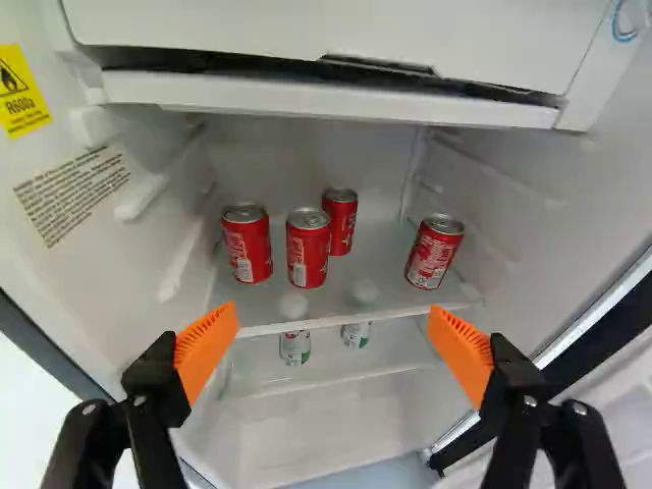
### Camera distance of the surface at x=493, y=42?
0.157 meters

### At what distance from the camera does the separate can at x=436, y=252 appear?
0.323 meters

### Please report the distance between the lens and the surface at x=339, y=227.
0.374 meters

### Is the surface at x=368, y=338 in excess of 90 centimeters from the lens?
no

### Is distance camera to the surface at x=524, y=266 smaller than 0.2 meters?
no

